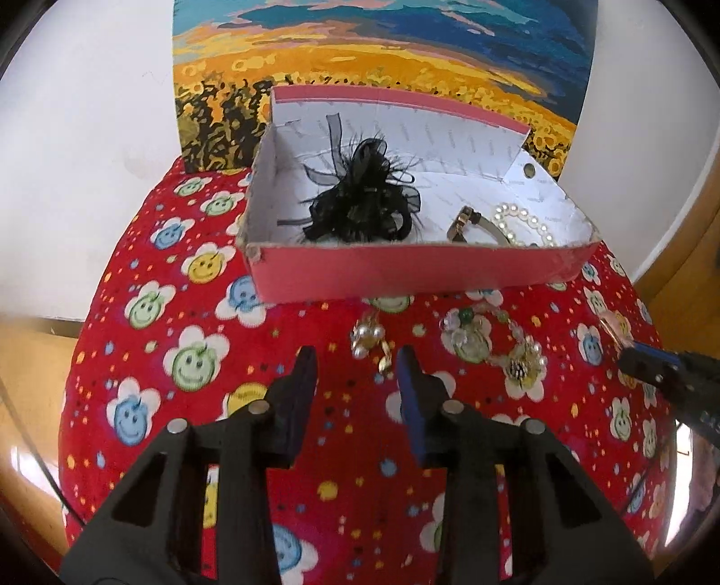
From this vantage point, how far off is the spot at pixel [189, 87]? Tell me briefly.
Roughly 7.2 inches.
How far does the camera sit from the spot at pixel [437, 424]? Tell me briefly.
Estimated at 2.8 inches.
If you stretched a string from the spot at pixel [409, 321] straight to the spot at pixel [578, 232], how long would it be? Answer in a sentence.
The distance is about 7.9 inches.
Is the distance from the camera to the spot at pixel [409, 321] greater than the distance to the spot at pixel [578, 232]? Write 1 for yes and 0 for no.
0
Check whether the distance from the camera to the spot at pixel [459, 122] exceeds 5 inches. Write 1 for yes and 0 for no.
1
